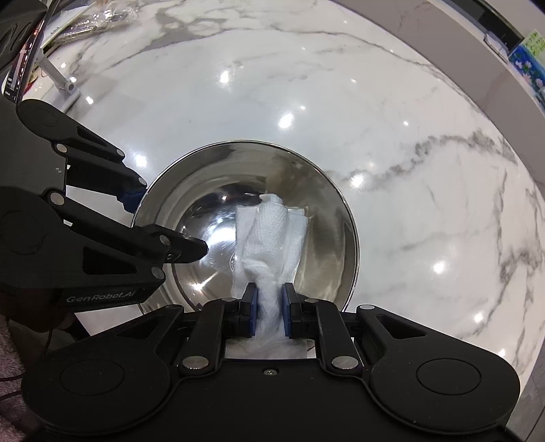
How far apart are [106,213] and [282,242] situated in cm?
16.1

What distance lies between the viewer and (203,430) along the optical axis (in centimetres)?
3.5

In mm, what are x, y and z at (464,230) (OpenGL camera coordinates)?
(207, -1, -215)

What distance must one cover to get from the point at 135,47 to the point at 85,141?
24.8cm

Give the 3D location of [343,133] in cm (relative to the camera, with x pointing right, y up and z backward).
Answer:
(7.0, 9.2, -22.6)

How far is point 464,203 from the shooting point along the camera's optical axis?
22.3 centimetres

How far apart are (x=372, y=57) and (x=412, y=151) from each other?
0.151 meters

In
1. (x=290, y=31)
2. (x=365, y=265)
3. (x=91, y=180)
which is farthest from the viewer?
(x=290, y=31)

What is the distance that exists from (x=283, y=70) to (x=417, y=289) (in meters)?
0.259

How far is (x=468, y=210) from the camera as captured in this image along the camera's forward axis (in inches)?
8.72

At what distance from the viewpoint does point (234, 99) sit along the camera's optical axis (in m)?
0.226

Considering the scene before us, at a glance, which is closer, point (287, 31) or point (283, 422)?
point (283, 422)

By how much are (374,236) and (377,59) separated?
24.7 centimetres

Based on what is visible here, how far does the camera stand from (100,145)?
0.402 ft

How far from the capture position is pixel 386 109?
24.1 cm

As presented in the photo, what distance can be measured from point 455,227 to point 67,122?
13.17 inches

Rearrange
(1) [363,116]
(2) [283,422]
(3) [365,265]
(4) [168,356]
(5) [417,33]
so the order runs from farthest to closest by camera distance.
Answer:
1. (5) [417,33]
2. (1) [363,116]
3. (3) [365,265]
4. (4) [168,356]
5. (2) [283,422]

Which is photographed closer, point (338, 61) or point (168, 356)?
point (168, 356)

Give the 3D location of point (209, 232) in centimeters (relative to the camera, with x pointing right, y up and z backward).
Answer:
(-3.9, -0.2, -16.1)

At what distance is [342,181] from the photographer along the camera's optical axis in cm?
21.4

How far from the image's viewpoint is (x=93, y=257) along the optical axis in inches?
3.02

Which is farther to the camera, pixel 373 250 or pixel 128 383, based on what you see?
pixel 373 250

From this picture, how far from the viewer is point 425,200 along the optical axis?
0.218m
